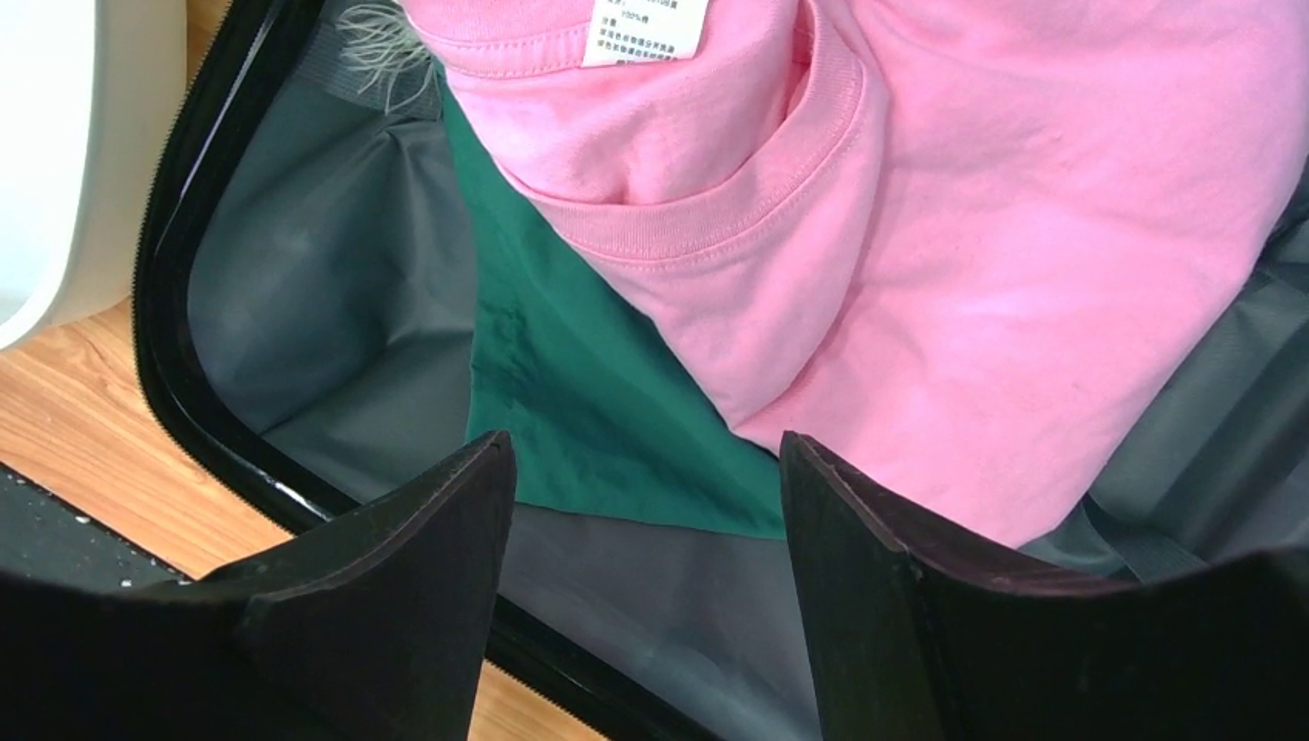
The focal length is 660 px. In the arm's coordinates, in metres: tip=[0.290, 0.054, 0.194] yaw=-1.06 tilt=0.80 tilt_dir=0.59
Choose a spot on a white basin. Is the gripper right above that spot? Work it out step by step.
White basin: pixel (93, 53)
Where the gripper would land: (658, 390)
Offset right in the picture ≈ -0.222 m
Offset up in the picture ≈ 0.135 m
Picture right, in the arm's axes = (cos(yaw), sin(yaw)) = (cos(-1.06), sin(-1.06)) = (0.489, -0.872)
Picture up, in the arm's axes = (-sin(yaw), cos(yaw)) = (0.872, 0.489)
Move = offset right · picture right + offset up · picture up = -0.222 · (0.489, -0.872) + 0.135 · (0.872, 0.489) = (0.009, 0.260) m
Target = tip + move = (0.290, 0.054) + (0.009, 0.260) = (0.299, 0.314) m
Distance to move = √(0.009² + 0.260²) = 0.260 m
Lined up (within 0.02 m)? 0.260 ≥ 0.02, so no
